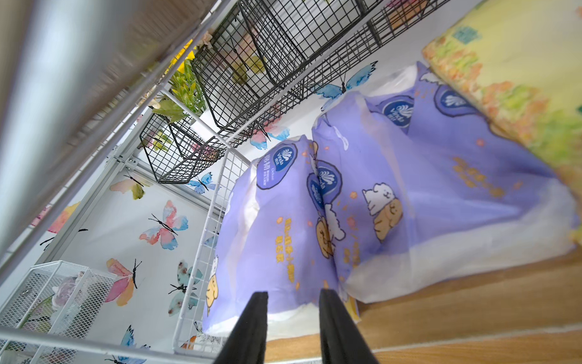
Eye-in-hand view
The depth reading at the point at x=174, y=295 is 66 centimeters.
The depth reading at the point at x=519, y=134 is 9 centimeters.
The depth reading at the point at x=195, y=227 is 77 centimeters.
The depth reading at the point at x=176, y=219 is 73 centimeters.
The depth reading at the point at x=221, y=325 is 13 centimeters.
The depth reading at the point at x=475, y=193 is 9 centimeters.
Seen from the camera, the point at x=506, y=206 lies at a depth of 8 centimeters.
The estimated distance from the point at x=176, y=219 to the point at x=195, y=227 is 7 centimeters.
